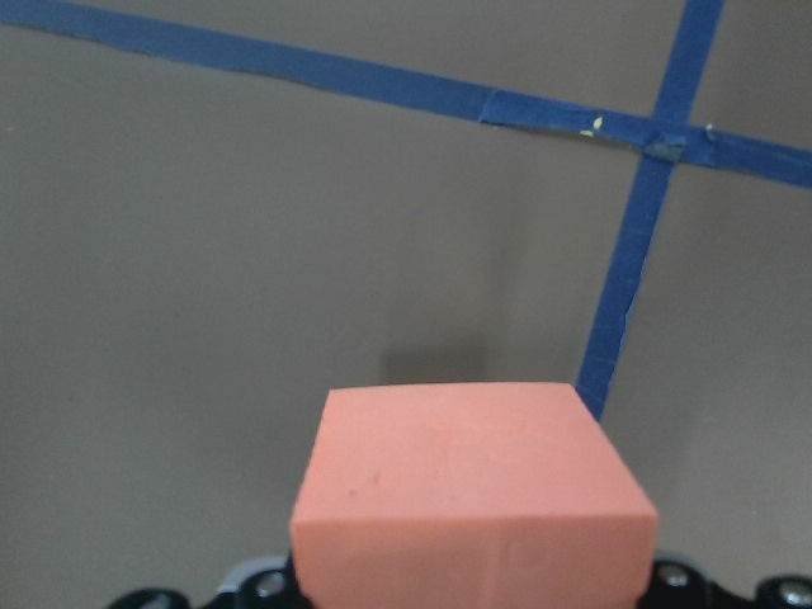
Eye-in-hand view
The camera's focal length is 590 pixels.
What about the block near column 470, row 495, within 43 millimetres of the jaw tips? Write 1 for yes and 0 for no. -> 0
